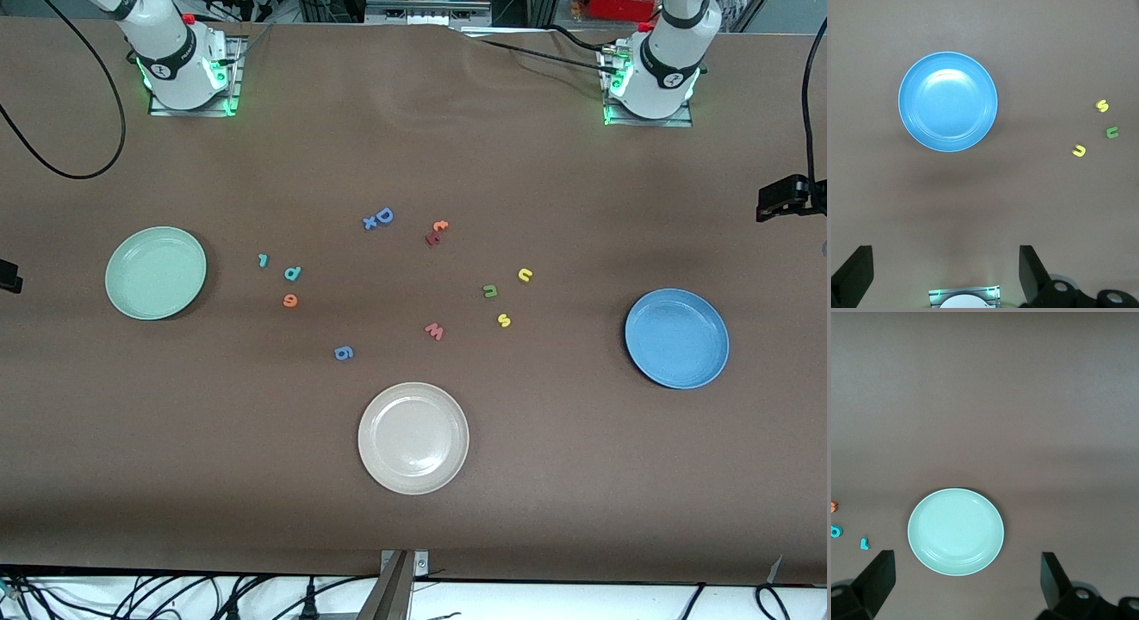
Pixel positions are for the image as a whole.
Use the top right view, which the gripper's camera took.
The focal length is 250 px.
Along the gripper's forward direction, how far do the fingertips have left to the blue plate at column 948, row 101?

36.2cm forward.

